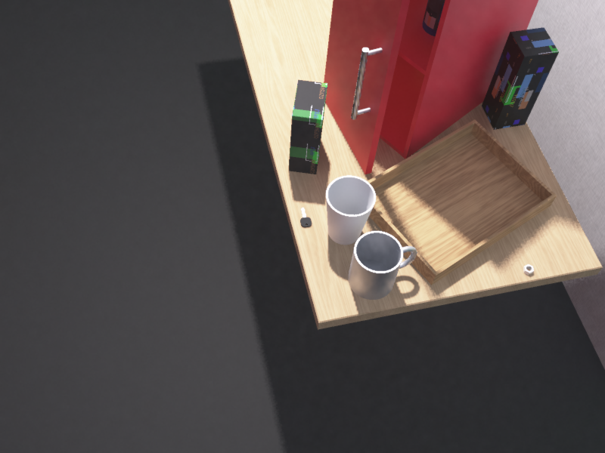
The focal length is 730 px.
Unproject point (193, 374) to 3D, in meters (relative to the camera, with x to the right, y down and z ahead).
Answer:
(-0.292, 0.398, 1.964)

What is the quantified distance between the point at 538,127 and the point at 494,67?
2.502ft

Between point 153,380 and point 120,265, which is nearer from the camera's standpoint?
point 153,380

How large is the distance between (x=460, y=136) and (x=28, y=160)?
145.5 cm

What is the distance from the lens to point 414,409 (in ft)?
6.381

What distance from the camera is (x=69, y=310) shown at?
6.711 ft

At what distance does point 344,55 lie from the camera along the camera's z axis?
53.47 inches

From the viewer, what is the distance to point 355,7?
1.248m

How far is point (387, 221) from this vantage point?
134.0cm

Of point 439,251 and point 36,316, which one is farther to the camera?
point 36,316

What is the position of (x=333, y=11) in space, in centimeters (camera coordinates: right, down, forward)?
(5.8, -39.7, 134.5)

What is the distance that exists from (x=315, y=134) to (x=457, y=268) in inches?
14.11

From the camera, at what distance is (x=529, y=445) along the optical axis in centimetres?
191.0

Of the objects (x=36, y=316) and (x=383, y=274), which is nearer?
(x=383, y=274)

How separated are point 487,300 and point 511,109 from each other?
2.650 feet

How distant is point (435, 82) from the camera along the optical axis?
4.296ft

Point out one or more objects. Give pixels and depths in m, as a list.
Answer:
- tray (456,199): 1.417 m
- cup (350,202): 1.344 m

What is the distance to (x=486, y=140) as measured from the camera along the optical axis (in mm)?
1481
